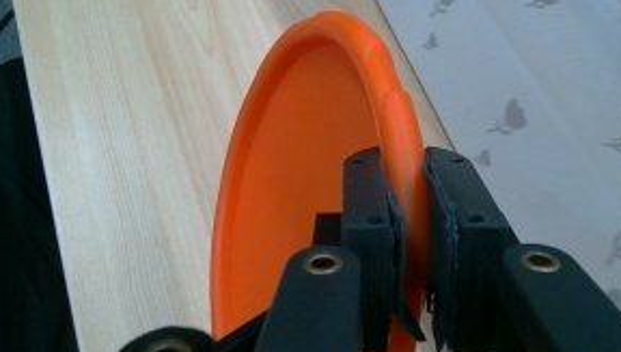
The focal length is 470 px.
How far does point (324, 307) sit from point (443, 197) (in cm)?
3.3

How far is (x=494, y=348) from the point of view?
2.96 inches

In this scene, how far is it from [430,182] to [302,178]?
0.374 feet

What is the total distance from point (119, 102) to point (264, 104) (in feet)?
0.547

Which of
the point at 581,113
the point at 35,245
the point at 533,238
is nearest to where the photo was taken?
the point at 581,113

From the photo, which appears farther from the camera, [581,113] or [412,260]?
[581,113]

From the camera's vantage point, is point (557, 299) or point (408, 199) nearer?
point (557, 299)

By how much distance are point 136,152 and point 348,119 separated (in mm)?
206

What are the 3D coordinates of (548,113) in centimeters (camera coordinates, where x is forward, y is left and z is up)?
(23.5, -12.7, 3.3)

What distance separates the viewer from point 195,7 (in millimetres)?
389

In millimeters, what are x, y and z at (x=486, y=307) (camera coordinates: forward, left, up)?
(76, -29, -22)

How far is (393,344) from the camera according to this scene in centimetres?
9.0

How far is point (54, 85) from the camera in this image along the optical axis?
0.350m

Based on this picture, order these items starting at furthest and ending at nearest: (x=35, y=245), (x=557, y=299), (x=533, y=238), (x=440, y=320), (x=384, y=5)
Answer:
(x=384, y=5) > (x=35, y=245) > (x=533, y=238) > (x=440, y=320) > (x=557, y=299)

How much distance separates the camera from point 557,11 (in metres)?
0.209

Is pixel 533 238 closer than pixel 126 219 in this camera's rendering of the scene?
Yes

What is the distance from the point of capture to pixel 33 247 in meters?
0.359

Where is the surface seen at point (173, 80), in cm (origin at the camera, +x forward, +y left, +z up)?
(35.7, 10.0, 7.1)

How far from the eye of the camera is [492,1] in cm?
25.2

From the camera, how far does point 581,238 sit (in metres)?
0.238

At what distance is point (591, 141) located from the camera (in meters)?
0.212

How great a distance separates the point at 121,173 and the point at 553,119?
0.877 ft

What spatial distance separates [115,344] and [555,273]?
0.883 ft
